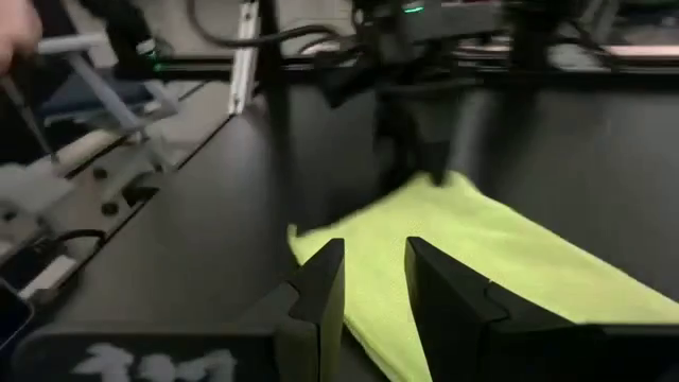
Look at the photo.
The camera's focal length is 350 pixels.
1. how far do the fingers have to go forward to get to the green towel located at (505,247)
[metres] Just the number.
0.11
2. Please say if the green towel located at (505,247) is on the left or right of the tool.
right
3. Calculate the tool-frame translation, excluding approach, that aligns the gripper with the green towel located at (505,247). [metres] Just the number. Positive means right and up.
(0.10, -0.06)
